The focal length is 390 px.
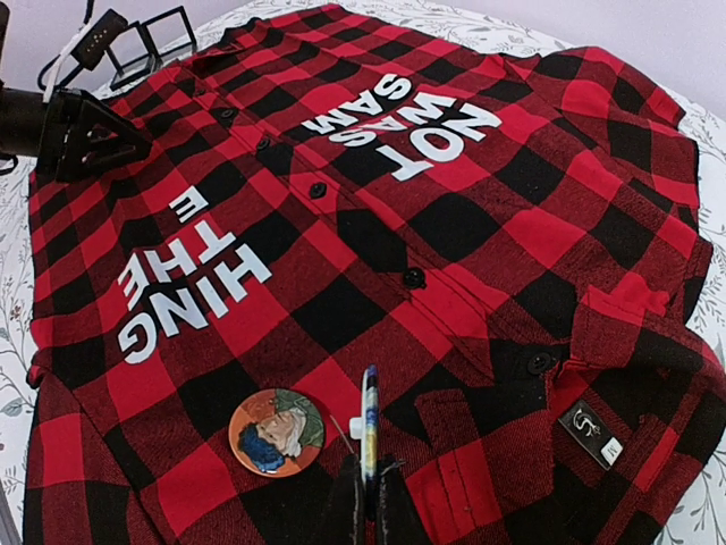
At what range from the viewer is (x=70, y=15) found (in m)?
0.407

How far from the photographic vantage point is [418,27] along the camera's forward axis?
0.416m

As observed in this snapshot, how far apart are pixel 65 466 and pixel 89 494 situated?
2.6 cm

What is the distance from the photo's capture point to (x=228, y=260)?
0.234m

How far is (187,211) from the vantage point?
0.266 m

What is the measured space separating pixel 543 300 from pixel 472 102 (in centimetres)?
18.4

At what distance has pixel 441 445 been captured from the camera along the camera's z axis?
0.474 feet

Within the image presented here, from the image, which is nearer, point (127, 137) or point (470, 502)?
point (470, 502)

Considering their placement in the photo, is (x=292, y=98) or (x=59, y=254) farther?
(x=292, y=98)

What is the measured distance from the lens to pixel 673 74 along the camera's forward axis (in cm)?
30.9

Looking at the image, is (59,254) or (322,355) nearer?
(322,355)

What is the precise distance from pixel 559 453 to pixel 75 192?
0.450 meters

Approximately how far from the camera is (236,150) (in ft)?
0.979

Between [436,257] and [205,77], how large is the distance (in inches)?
14.79

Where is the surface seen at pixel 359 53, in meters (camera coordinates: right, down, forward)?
(-0.007, -0.236, 0.377)

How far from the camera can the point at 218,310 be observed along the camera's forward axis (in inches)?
8.43

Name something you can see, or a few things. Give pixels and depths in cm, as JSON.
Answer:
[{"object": "round brooch", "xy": [369, 420], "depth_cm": 8.4}]

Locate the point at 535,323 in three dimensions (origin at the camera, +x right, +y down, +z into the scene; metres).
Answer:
(0.087, 0.027, 0.184)
